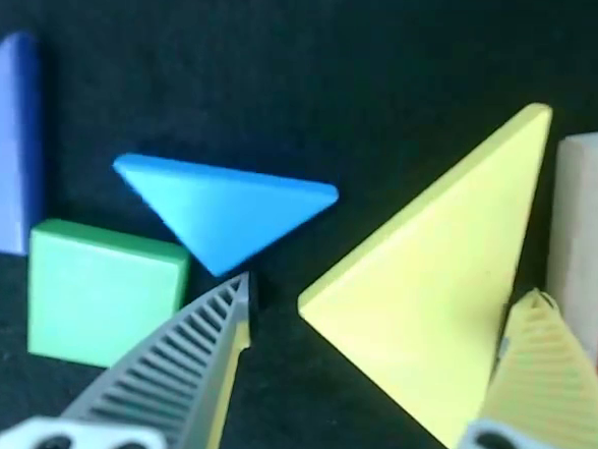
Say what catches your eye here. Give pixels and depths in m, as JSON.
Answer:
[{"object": "yellow triangle", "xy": [441, 303], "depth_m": 0.106}, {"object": "purple triangle", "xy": [5, 150], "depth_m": 0.090}, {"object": "green square", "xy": [101, 289], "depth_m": 0.101}, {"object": "blue triangle", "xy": [223, 207], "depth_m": 0.096}]

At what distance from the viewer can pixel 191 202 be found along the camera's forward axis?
9.6 cm

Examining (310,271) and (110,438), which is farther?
(310,271)

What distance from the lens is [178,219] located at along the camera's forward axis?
0.320 feet

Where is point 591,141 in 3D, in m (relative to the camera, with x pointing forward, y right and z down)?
(0.094, 0.058, -0.017)

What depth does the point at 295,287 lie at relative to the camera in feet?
0.37

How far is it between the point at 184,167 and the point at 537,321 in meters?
0.08

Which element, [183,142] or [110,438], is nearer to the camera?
[110,438]

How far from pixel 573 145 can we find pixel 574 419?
52 mm

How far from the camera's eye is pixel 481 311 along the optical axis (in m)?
0.11

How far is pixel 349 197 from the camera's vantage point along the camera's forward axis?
10.3cm

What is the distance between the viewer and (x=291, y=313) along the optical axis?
0.12 metres

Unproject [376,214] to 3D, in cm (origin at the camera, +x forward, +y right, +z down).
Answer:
(10.5, 1.7, -0.2)

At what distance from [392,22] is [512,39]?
24 mm

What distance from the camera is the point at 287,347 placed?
0.12 m

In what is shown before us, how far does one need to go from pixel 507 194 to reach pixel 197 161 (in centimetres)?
6.6

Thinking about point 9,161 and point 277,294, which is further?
point 277,294

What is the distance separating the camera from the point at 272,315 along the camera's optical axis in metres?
0.12
